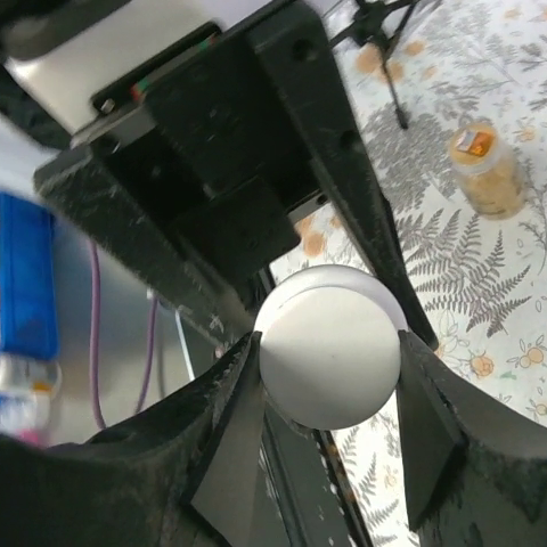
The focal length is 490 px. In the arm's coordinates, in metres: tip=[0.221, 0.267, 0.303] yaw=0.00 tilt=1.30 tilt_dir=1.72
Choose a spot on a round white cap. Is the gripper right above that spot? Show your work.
Round white cap: pixel (331, 339)
Going straight down, the gripper lands at: (331, 339)
Gap right in the image ≈ 0.008 m
Gap up in the image ≈ -0.004 m
Image right, in the arm's axes = (cos(yaw), sin(yaw)) = (cos(0.00), sin(0.00)) = (1.000, 0.000)
Image up, in the arm's axes = (-sin(yaw), cos(yaw)) = (0.000, 1.000)
Move = gap right × image right + gap up × image up = 0.008 × (1.000, 0.000) + (-0.004) × (0.000, 1.000) = (0.008, -0.004) m
Target = tip + move = (0.221, 0.267) + (0.008, -0.004) = (0.229, 0.263) m
Length of the move = √(0.008² + (-0.004)²) = 0.009 m
Lined up (within 0.02 m)? 0.009 < 0.02, so yes
